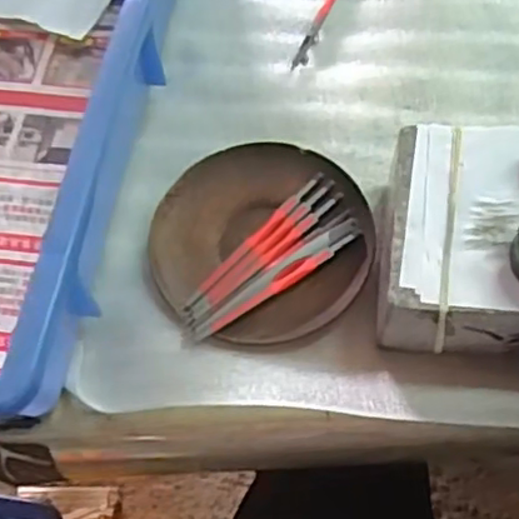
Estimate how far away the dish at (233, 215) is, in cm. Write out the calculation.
Edges: (147, 243), (375, 243)
True span ≈ 12.0 cm
Span in the image = 375 - 147 = 228 px
Focal length ≈ 740 px
Depth = focal length * true span / span in the image = 740 * 12.0 / 228 = 38.9 cm
